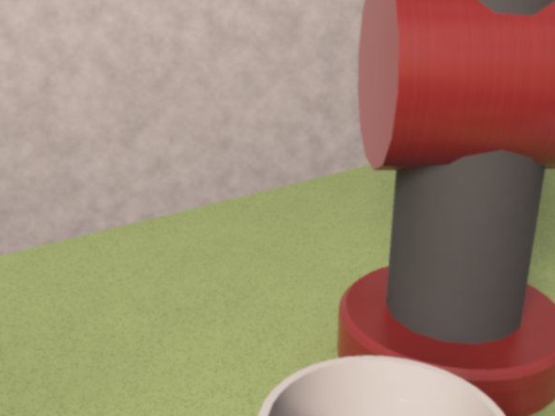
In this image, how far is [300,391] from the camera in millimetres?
243

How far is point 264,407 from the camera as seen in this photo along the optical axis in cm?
22.5

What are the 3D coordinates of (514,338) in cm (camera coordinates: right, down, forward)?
(13.1, 7.2, 38.5)

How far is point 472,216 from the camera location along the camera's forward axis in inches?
13.92

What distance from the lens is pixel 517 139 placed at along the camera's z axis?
332 millimetres

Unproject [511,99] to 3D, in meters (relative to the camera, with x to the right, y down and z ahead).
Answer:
(0.106, -0.049, 0.319)

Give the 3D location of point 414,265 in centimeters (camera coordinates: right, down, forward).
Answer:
(7.4, 3.1, 37.9)

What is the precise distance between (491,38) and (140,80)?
1.961m

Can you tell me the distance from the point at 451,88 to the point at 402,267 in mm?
114

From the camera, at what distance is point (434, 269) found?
0.371 meters

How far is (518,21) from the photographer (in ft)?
1.037

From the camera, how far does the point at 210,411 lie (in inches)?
14.97

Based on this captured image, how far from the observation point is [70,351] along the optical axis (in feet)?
1.423

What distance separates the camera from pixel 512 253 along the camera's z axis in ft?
1.196

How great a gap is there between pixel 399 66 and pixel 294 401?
0.154 meters

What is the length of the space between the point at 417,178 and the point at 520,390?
12.1 centimetres

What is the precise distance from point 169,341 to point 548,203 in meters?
0.414
